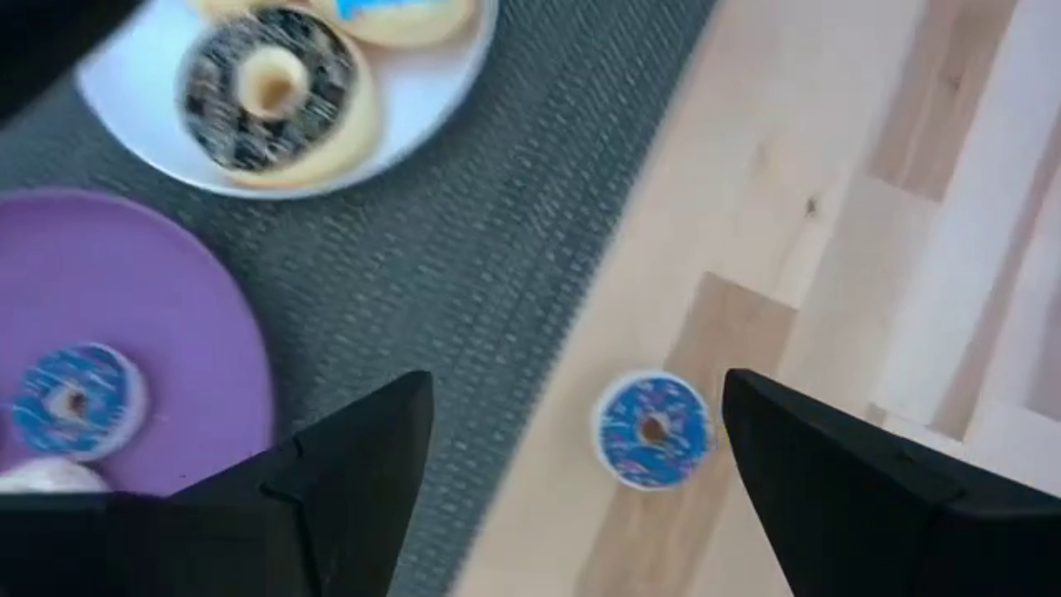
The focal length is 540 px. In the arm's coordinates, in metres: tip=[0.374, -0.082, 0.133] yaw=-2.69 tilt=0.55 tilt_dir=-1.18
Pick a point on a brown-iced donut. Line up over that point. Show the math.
Brown-iced donut: pixel (272, 87)
Where the gripper would land: (547, 406)
Gap right in the picture ≈ -0.117 m
Gap up in the picture ≈ 0.131 m
Picture right, in the arm's axes = (cos(yaw), sin(yaw)) = (cos(-2.69), sin(-2.69)) = (-0.900, -0.436)
Picture up, in the arm's axes = (-sin(yaw), cos(yaw)) = (0.436, -0.900)
Move = gap right · picture right + gap up · picture up = -0.117 · (-0.900, -0.436) + 0.131 · (0.436, -0.900) = (0.162, -0.067) m
Goal = tip + move = (0.374, -0.082) + (0.162, -0.067) = (0.536, -0.149) m
Length of the move = √(0.162² + (-0.067)²) = 0.175 m
Lined up before moving (within 0.02 m)? 0.175 ≥ 0.02, so no
